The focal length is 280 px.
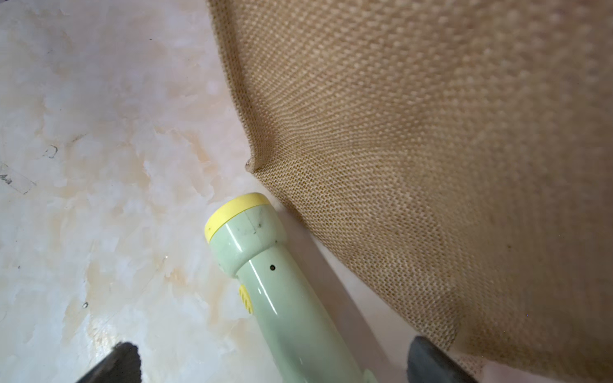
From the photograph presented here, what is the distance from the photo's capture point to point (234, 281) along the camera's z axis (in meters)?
0.18

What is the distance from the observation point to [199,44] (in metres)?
0.28

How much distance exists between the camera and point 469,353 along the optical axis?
148 millimetres

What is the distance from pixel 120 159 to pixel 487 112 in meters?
0.25

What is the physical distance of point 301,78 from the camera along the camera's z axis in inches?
4.45

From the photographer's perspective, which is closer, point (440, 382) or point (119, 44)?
point (440, 382)

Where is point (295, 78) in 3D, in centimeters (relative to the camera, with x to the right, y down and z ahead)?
(-0.6, -4.3, 11.6)

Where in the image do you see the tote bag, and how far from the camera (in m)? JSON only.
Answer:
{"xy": [444, 134], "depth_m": 0.089}

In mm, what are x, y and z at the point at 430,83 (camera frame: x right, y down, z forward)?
(32, -27, 79)

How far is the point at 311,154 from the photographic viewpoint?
16.7cm

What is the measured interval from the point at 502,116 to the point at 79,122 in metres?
0.31

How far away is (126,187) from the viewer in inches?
8.24

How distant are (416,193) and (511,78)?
0.215 feet

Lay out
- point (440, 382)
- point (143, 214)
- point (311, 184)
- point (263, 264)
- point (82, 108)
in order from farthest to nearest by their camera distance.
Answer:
1. point (82, 108)
2. point (143, 214)
3. point (311, 184)
4. point (263, 264)
5. point (440, 382)

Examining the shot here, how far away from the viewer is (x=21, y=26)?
0.30 m

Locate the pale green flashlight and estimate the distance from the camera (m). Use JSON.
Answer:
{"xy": [286, 313], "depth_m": 0.140}

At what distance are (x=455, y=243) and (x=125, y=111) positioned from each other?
0.28 m

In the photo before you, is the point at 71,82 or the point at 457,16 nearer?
the point at 457,16

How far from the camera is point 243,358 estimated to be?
0.16 metres
